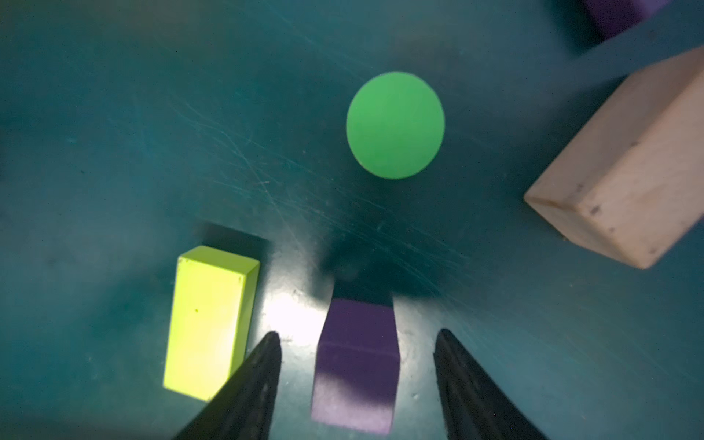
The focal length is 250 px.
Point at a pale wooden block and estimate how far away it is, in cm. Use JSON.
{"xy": [619, 191], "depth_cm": 7.3}
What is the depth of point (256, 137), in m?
0.107
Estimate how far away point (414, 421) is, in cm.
11.8
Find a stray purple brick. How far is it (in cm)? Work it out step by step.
Pixel: (358, 359)
Endpoints: (316, 360), (398, 371)
Apparent size = sqrt((398 - 316)**2 + (371 - 360)**2) = 83 px
Actual size ~ 2.9 cm
Distance = focal length * actual size / apparent size = 250 * 2.9 / 83 = 8.7 cm
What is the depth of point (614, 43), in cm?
9.3
